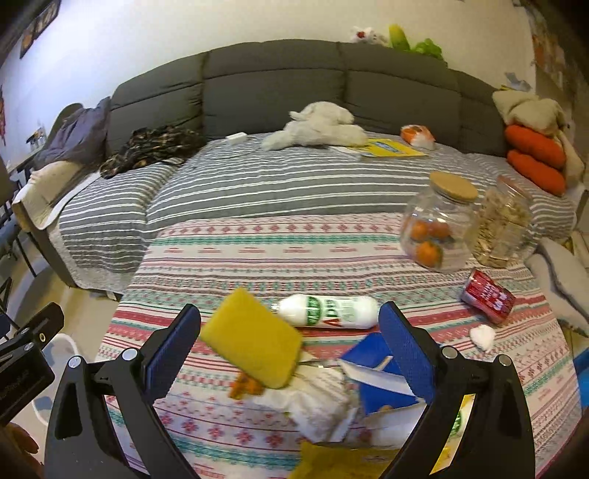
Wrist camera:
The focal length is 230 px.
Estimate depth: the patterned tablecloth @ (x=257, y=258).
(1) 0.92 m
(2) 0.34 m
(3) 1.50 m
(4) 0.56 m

2

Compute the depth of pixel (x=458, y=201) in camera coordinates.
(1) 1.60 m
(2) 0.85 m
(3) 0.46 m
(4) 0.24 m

4

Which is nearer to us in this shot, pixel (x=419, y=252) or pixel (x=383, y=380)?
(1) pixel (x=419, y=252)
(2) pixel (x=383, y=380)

2

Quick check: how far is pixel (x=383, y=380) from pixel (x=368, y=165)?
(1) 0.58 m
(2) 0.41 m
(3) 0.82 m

2

